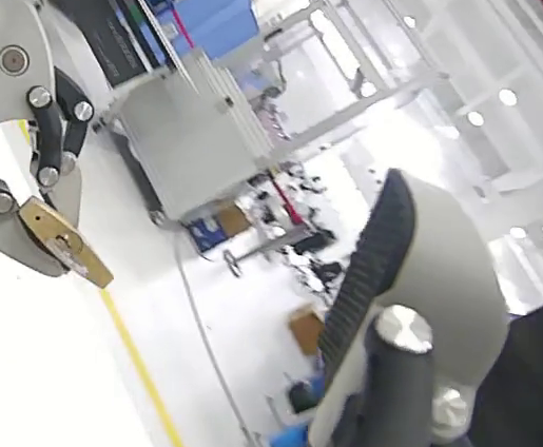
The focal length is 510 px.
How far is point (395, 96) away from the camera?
3.206m

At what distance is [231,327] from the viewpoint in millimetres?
3552

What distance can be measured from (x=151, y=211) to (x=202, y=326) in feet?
2.502

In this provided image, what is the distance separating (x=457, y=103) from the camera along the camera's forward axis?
6.375 m

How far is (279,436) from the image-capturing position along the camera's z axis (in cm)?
299.4

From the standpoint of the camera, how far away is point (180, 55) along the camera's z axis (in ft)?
10.030

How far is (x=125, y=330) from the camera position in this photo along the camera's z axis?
2077 millimetres

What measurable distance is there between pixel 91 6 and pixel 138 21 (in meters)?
0.308

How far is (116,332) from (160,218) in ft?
4.274

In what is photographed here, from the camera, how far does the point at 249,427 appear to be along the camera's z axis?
2.917 metres

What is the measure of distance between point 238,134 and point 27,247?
294.7 centimetres

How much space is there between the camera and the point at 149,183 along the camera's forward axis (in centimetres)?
337.4

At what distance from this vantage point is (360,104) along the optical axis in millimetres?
3080

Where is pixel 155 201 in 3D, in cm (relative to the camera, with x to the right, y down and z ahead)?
(-72.4, -15.2, 333.6)

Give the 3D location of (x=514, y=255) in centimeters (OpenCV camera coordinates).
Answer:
(242.2, 29.4, 603.4)

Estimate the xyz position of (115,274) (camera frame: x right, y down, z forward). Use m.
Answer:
(-0.671, 0.230, 2.244)

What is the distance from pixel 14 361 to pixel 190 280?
2.888 m
